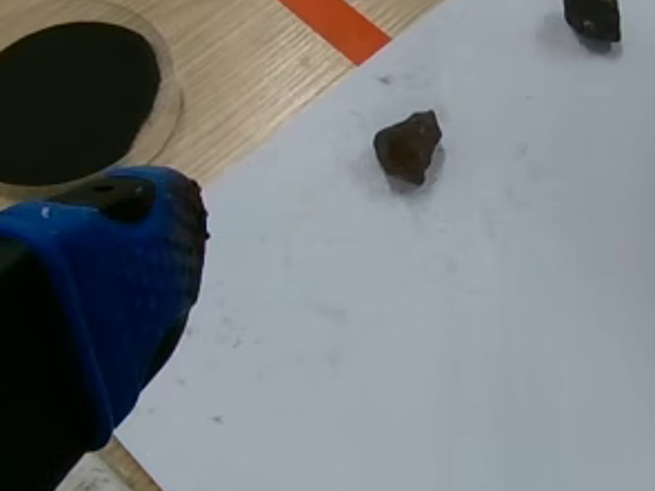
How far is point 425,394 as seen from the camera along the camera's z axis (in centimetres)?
29.4

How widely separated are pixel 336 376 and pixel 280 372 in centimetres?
1.9

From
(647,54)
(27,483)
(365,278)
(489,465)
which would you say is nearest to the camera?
(27,483)

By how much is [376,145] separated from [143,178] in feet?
0.746

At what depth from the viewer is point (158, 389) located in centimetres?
30.6

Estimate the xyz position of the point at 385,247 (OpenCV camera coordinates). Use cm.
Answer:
(2.1, 0.1, 32.1)

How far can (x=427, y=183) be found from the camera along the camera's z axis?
1.086 feet

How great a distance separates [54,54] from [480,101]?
0.569 feet

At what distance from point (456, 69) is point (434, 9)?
0.033 meters

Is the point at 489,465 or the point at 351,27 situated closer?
the point at 489,465

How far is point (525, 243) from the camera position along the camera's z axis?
31.5 cm

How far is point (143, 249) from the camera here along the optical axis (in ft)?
0.337

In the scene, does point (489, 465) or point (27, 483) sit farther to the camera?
point (489, 465)

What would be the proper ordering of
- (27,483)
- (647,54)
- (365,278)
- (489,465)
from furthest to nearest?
(647,54) → (365,278) → (489,465) → (27,483)

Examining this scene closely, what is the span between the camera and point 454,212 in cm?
32.4

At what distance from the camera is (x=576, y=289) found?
1.000ft

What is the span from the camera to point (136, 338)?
0.340 ft

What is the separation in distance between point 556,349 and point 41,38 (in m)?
0.243

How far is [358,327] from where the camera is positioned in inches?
12.12

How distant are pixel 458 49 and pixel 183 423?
0.181 metres

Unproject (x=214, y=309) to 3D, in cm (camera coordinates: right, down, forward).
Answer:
(-3.8, 2.2, 31.8)

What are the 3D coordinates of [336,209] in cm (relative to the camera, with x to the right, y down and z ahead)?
(0.4, -1.3, 33.0)

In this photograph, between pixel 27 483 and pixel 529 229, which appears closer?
pixel 27 483
